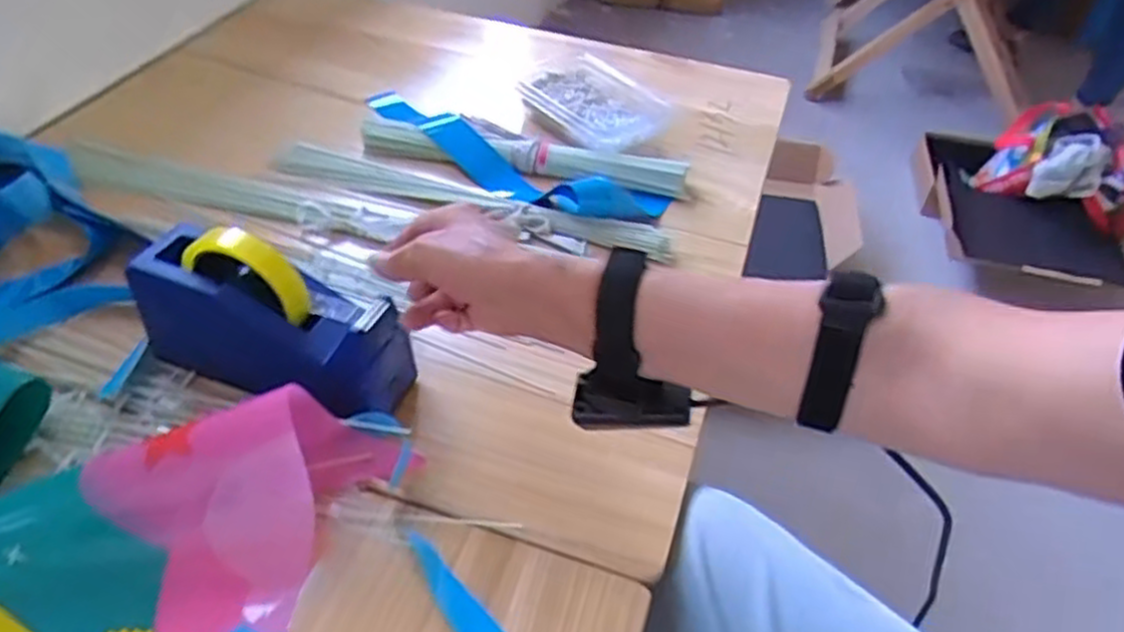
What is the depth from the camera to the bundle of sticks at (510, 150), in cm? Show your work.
Opposite edges: (362, 131), (685, 180)
Real span across the view ≈ 35.9 cm
Span in the image = √((685 − 362)² + (180 − 131)²) = 327 px
Focal length ≈ 770 px
Distance = focal length × real span ÷ span in the image = 770 × 35.9 ÷ 327 = 84.5 cm
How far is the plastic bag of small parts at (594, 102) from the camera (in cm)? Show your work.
Opposite edges: (539, 68), (653, 139)
Real span across the view ≈ 15.9 cm
Span in the image = √((653 − 539)² + (139 − 68)²) = 134 px
Distance = focal length × real span ÷ span in the image = 770 × 15.9 ÷ 134 = 91.4 cm
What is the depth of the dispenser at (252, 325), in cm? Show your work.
Opposite edges: (127, 266), (415, 378)
Real span across the view ≈ 23.2 cm
Span in the image = √((415 − 127)² + (378 − 266)²) = 309 px
Distance = focal length × real span ÷ span in the image = 770 × 23.2 ÷ 309 = 57.8 cm
